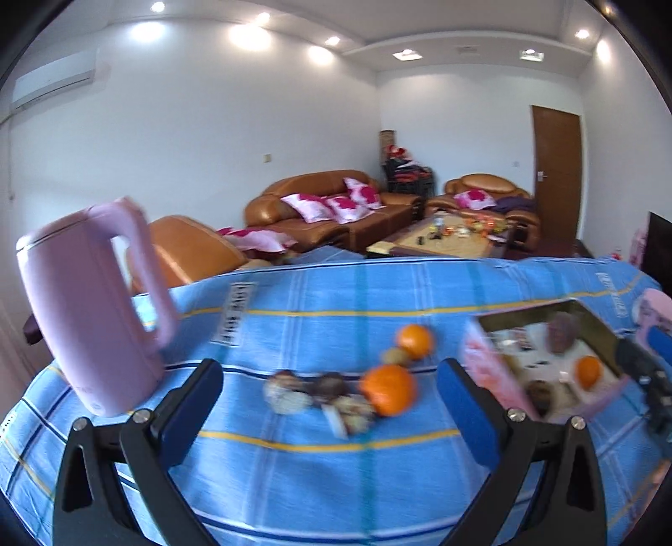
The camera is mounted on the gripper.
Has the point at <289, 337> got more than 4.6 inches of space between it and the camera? yes
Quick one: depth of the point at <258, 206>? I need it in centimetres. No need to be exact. That's 225 centimetres.
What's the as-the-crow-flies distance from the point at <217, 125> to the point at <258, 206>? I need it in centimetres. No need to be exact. About 91 centimetres apart.
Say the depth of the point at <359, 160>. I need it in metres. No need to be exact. I'd say 3.49 metres.
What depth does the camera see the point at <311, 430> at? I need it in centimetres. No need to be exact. Looks like 19 centimetres.
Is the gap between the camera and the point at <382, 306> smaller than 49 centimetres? yes
